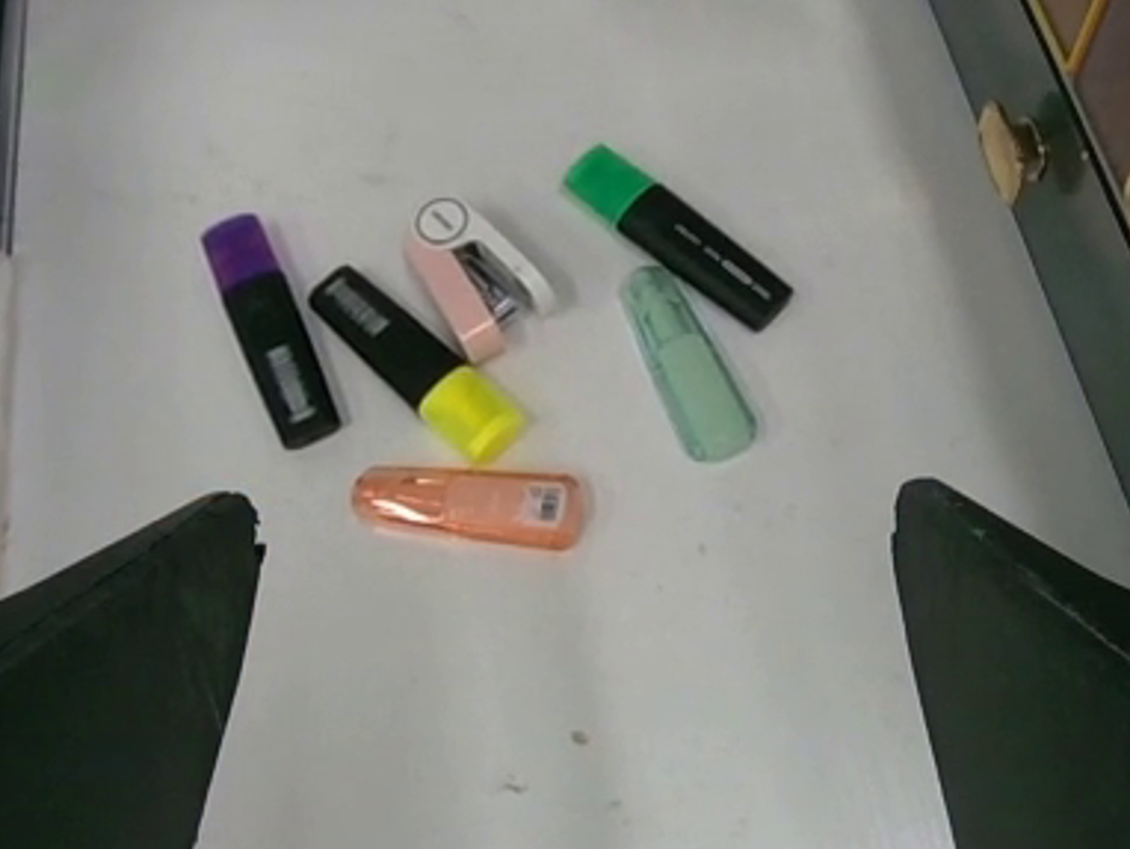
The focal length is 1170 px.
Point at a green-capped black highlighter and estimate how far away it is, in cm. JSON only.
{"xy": [675, 232], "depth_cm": 46.5}
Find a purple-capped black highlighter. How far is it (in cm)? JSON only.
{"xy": [267, 329], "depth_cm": 45.8}
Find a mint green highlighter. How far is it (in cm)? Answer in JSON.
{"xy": [687, 365], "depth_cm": 44.0}
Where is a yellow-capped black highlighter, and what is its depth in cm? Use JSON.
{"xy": [412, 362], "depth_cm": 44.8}
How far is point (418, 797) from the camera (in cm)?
38.9
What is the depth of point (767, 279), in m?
0.456
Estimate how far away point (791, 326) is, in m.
0.458
